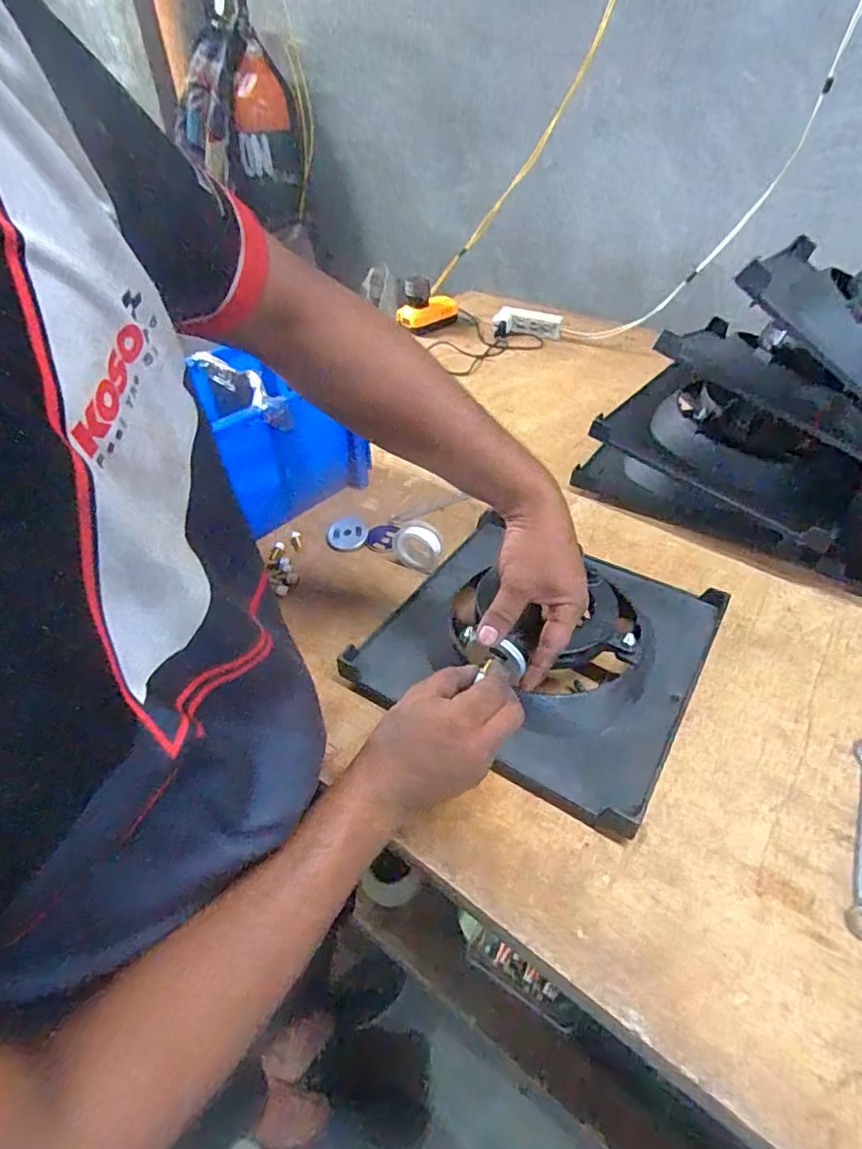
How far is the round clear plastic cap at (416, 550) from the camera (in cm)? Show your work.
Edge pixels: (419, 521), (418, 571)
Physical span ≈ 6.1 cm
Apparent span = √((419 - 418)² + (571 - 521)²) = 50 px
Focal length ≈ 570 px
Depth = focal length × physical span / apparent span = 570 × 6.1 / 50 = 69.5 cm
